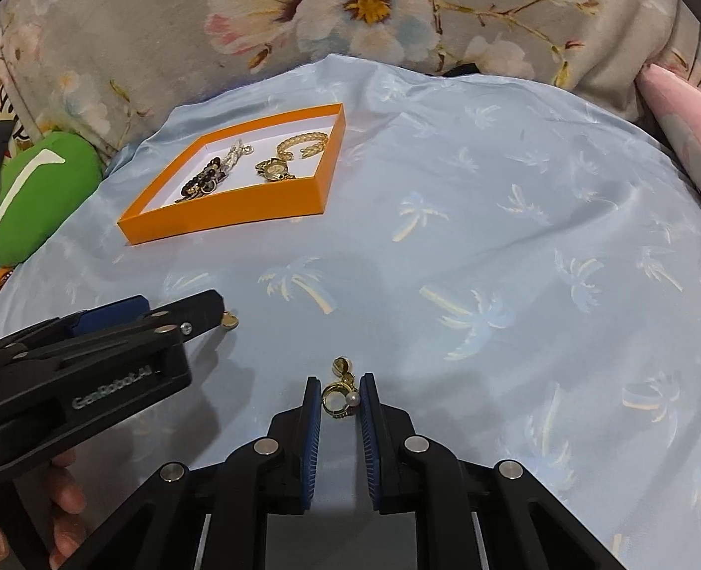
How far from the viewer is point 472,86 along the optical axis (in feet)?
1.123

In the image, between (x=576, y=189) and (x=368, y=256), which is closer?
(x=368, y=256)

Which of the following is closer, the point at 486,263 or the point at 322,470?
the point at 322,470

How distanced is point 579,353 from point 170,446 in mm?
205

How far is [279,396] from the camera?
5.07 inches

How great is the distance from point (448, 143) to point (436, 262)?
182 millimetres

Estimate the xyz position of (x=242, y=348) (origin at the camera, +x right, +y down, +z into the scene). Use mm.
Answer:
(-56, 32, 150)

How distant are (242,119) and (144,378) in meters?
0.443

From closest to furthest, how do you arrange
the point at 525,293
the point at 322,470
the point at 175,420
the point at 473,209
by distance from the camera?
the point at 322,470 → the point at 175,420 → the point at 525,293 → the point at 473,209

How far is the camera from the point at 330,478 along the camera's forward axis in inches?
3.97

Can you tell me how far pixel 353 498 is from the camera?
94 millimetres

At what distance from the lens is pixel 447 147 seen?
0.281 metres

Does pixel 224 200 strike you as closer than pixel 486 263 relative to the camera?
No

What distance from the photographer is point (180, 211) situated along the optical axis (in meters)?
0.225

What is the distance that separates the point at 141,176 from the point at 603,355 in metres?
0.588

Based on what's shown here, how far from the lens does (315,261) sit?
188 millimetres

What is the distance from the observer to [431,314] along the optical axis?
14.8cm

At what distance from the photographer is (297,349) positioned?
14.5cm

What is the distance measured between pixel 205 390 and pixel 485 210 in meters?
0.212

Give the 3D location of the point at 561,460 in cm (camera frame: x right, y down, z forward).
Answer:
(8.7, 6.8, 8.8)

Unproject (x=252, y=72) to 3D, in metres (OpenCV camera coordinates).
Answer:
(-0.164, -0.372, 0.421)

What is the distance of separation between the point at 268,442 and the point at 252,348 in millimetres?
80

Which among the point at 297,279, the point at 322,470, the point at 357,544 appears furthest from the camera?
the point at 297,279
